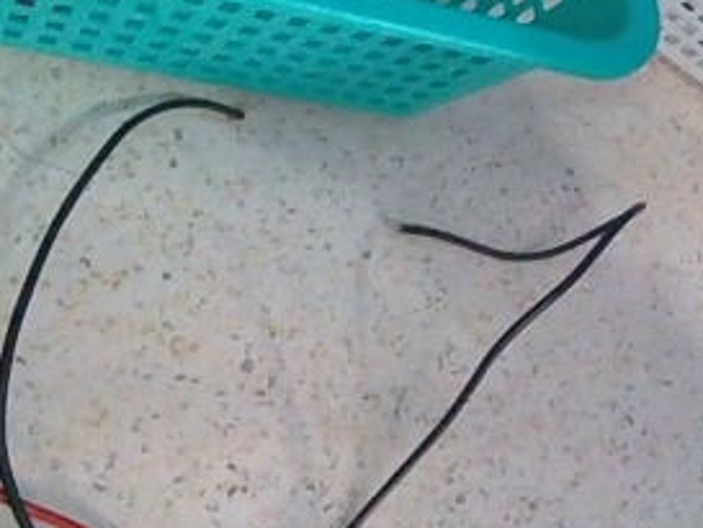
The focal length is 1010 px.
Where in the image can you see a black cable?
(457, 405)

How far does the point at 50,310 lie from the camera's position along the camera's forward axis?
31.2cm

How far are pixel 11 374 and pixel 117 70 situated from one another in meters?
0.11

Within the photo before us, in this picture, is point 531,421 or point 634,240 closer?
point 531,421

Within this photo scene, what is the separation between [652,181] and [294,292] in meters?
0.19

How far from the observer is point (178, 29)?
12.04 inches

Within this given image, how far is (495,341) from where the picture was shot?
0.38 m

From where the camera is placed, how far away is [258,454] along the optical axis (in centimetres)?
32.4

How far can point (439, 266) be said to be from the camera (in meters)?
0.38

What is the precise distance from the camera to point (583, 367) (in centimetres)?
38.9

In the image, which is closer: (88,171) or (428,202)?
(88,171)

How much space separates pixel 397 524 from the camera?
0.34 meters

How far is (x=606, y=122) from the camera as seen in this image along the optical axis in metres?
0.44

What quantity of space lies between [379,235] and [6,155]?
13.1 cm

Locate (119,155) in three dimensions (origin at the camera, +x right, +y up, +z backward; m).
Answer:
(-0.077, 0.037, -0.339)

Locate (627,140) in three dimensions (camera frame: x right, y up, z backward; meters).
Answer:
(0.125, 0.056, -0.445)

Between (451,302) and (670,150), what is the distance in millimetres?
152
